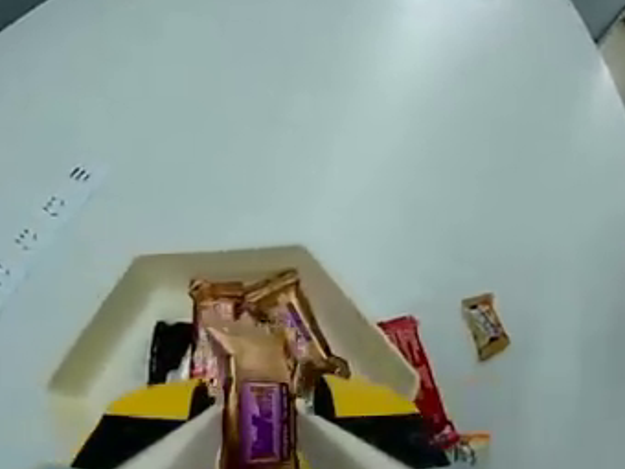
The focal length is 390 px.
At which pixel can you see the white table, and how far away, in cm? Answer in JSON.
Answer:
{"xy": [265, 63], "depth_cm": 42.1}

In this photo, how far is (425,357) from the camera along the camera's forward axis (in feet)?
0.757

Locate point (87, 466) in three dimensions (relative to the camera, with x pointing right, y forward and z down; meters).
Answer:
(-0.043, 0.058, 0.048)

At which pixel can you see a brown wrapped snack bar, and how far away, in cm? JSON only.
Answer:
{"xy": [254, 446], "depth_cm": 11.1}

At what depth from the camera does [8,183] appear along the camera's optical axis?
0.312 metres

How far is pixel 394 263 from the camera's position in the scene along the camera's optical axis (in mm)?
281

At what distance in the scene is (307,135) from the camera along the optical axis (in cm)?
35.3

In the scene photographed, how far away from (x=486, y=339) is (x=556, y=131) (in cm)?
28.4

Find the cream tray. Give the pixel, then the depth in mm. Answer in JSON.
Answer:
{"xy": [105, 337], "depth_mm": 220}

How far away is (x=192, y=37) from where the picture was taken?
0.463 meters

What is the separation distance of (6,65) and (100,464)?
70.0cm

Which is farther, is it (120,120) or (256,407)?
(120,120)

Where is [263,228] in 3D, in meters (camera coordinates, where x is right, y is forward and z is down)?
(-0.037, 0.295, -0.004)

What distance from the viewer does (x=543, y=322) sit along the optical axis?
0.838ft

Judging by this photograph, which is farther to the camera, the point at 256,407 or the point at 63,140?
the point at 63,140

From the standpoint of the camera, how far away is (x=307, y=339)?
22.5 cm

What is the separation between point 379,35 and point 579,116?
0.293m

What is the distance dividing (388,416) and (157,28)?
0.586 meters

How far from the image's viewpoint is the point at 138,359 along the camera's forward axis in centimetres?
22.7
